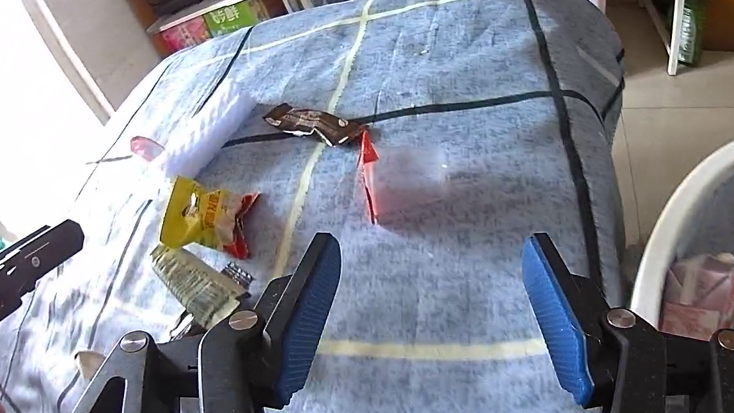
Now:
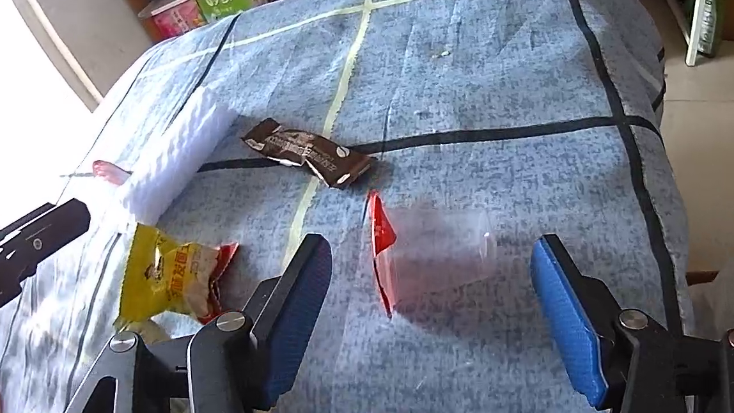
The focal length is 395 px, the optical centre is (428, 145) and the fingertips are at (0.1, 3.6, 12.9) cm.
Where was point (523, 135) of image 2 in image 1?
[479, 105]
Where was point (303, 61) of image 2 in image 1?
[311, 61]
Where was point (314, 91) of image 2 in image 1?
[320, 83]
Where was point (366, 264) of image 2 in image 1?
[358, 195]
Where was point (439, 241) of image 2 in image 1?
[412, 177]
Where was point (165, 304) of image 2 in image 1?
[198, 233]
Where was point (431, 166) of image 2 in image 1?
[409, 129]
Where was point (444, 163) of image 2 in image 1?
[419, 126]
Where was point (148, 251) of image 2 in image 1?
[185, 196]
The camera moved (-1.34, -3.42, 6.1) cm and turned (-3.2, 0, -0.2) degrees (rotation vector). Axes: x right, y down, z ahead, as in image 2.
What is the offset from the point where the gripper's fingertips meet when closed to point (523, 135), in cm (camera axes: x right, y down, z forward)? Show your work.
Same point in image 1: (479, 105)
Lens distortion: small
Corrected for the turn = (479, 105) rotated by (3.2, 0, 0.2) degrees = (480, 83)
Shift in y = 83 - 135 = -52 px
Pixels from centre = 83 - 145 = -62 px
Depth = (focal length × move down - pixels from centre × move ahead) / shift = (395 × (-3.42) - (-62) × 6.1) / (-52) = (-1350.9 - (-378.2)) / (-52) = -972.7 / (-52) = 18.7 cm
Right of the camera = (x - centre x) × depth / focal length = (523 - 428) × 18.7 / 395 = 4.5 cm
Down from the camera = (y - centre y) × depth / focal length = (135 - 145) × 18.7 / 395 = -0.5 cm
Offset = (right, down, depth) - fingertips = (4.5, -0.5, 18.7) - (0.1, 3.6, 12.9) = (4.4, -4.1, 5.8) cm
Between the fingers? no
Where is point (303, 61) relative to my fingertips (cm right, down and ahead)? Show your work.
Same point in image 1: (311, 61)
Lens distortion: small
Corrected for the turn = (311, 61) rotated by (3.2, 0, 0.2) degrees = (310, 37)
Shift in y = 37 - 61 = -24 px
Pixels from centre = 37 - 145 = -108 px
Depth = (focal length × move down - pixels from centre × move ahead) / shift = (395 × (-3.42) - (-108) × 6.1) / (-24) = (-1350.9 - (-658.8)) / (-24) = -692.1 / (-24) = 28.8 cm
Right of the camera ≈ -9.6 cm
Down from the camera ≈ -6.5 cm
Offset = (right, down, depth) - fingertips = (-9.6, -6.5, 28.8) - (0.1, 3.6, 12.9) = (-9.7, -10.1, 15.9) cm
Between the fingers? no
